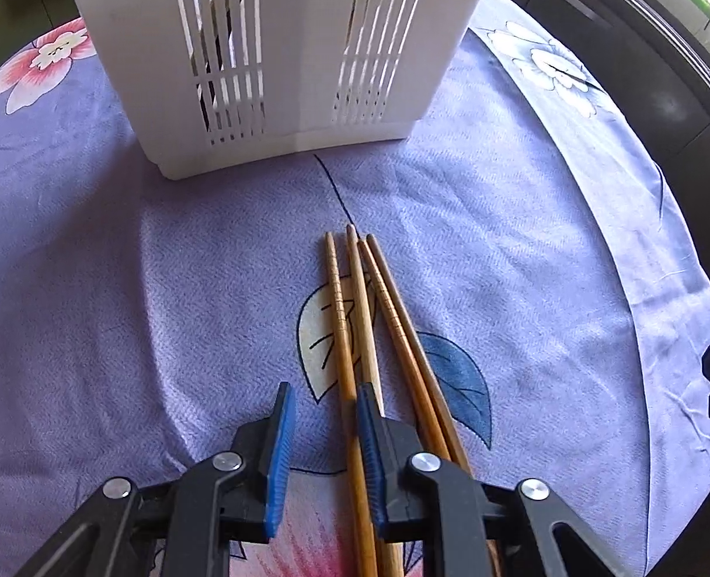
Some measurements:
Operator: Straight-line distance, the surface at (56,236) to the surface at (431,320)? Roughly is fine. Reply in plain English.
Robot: Straight-line distance, the surface at (56,236) to the surface at (431,320): 0.18 m.
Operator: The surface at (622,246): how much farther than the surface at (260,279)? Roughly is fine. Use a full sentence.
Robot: The range offset of the surface at (622,246) beyond the surface at (260,279) is 0.05 m.
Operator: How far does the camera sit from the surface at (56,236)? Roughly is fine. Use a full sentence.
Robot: Measured from the camera, the surface at (56,236) is 0.13 m away.
